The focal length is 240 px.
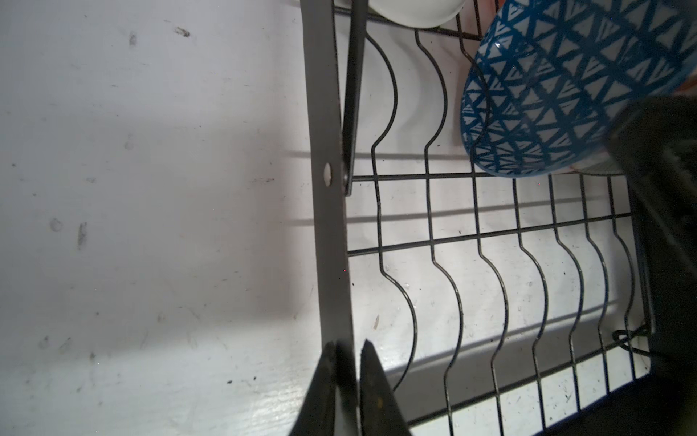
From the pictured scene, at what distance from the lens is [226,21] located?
140mm

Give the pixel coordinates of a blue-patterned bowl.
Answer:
(565, 86)

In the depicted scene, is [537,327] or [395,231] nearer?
[395,231]

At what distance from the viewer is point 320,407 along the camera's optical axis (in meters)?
0.06

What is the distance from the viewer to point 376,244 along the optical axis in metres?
0.15

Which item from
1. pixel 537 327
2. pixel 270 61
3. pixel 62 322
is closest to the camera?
pixel 62 322

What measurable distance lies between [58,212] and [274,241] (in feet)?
0.32

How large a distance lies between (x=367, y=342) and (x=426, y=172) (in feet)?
0.35

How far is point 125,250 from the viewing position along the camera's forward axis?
118 mm

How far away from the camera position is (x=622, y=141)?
77mm

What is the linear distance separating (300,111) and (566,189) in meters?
0.21

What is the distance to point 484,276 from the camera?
6.76 inches

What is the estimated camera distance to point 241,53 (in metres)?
0.14

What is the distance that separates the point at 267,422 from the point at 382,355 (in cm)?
7.2

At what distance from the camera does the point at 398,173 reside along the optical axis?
15.7cm

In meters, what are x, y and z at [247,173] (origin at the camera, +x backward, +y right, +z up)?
(-0.137, -0.056, 0.020)

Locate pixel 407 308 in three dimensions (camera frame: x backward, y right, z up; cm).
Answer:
(-15.7, 3.8, -5.7)

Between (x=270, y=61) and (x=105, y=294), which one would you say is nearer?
(x=105, y=294)
